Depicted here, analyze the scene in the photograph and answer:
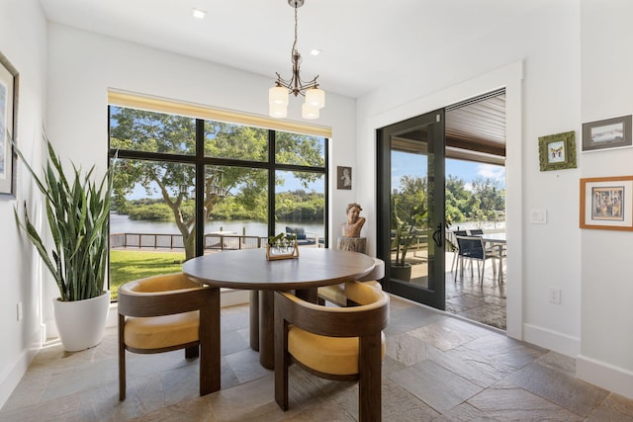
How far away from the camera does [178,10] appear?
248 cm

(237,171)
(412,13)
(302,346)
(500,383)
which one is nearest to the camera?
(302,346)

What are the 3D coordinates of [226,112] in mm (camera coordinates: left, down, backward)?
(1098, -1200, -3484)

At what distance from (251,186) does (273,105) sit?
71.7 inches

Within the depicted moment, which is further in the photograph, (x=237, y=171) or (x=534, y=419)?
(x=237, y=171)

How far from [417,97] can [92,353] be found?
4163 mm

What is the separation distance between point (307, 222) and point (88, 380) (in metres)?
2.91

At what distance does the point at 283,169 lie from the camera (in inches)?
160

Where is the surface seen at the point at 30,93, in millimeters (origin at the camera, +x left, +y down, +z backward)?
(2244, -923, -2252)

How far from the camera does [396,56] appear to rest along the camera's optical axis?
3268mm

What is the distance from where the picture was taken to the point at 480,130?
16.4 ft

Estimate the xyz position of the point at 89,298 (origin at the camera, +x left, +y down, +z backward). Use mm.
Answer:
(1909, 740, -2416)

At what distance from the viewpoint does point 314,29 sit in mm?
2725

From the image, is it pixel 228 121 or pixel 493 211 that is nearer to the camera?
pixel 228 121

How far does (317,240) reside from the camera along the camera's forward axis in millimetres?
4418

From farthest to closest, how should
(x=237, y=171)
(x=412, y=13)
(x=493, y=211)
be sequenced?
(x=493, y=211), (x=237, y=171), (x=412, y=13)

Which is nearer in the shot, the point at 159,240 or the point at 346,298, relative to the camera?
the point at 346,298

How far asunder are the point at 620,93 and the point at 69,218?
406cm

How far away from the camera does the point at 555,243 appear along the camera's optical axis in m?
2.40

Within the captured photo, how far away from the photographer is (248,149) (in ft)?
12.5

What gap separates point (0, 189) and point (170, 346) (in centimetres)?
143

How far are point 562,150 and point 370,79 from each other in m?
2.33

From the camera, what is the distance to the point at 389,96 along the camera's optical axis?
391 centimetres
